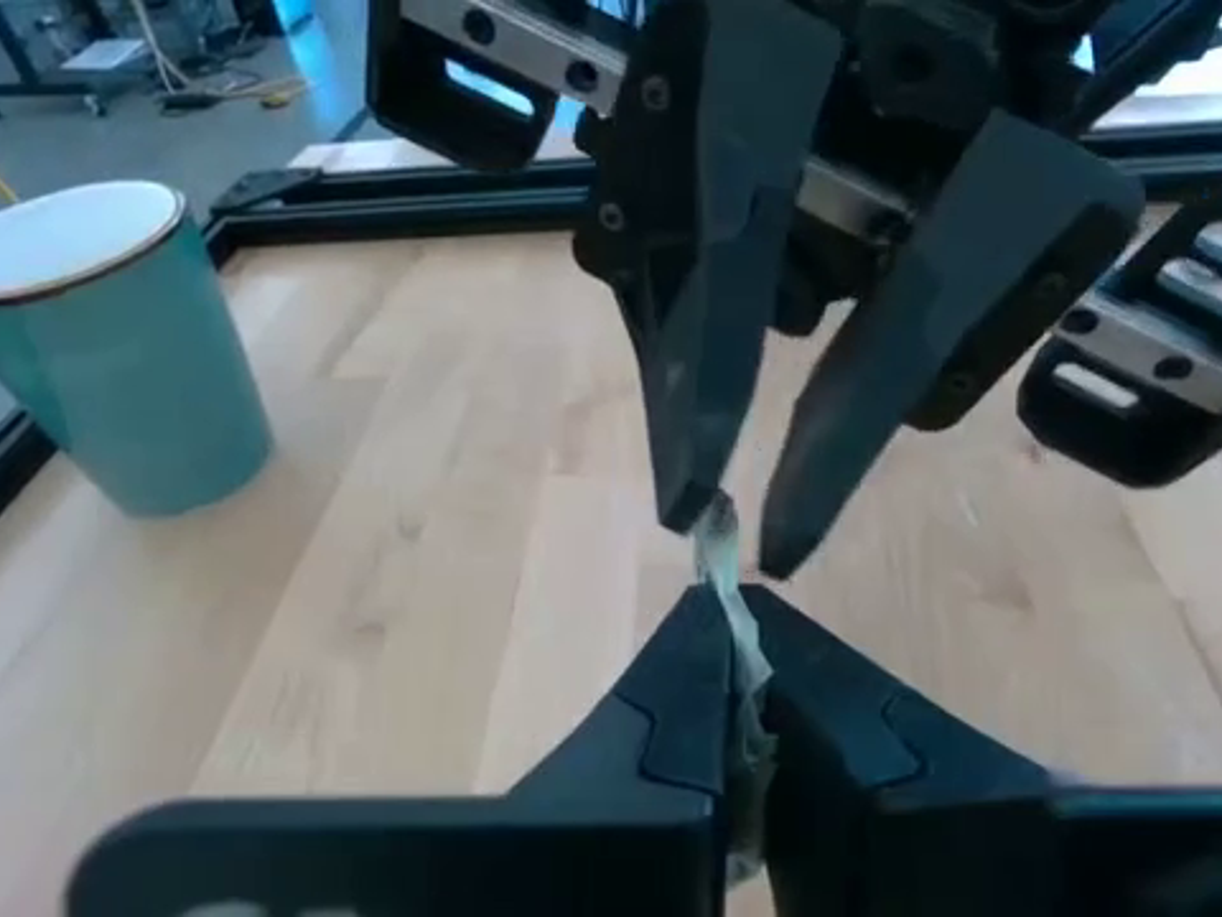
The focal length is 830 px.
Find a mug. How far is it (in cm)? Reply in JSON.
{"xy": [67, 284], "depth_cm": 27.8}
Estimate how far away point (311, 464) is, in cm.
37.4
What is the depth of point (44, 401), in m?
0.31
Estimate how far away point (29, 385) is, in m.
0.30
